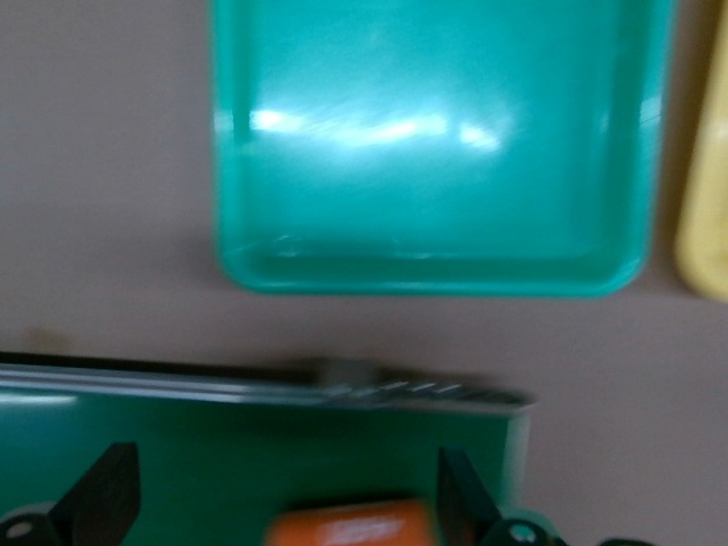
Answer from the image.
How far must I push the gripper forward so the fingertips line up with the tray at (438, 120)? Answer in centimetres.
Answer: ~16.2 cm
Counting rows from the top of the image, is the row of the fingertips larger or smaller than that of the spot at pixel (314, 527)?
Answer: Smaller
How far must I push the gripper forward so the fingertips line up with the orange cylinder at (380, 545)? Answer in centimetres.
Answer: ~9.5 cm
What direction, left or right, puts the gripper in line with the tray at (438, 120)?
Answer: Right
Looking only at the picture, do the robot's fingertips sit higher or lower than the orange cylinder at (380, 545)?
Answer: Higher
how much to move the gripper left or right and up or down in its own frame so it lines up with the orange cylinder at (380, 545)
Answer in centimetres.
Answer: Right 4.0 cm, down 9.6 cm
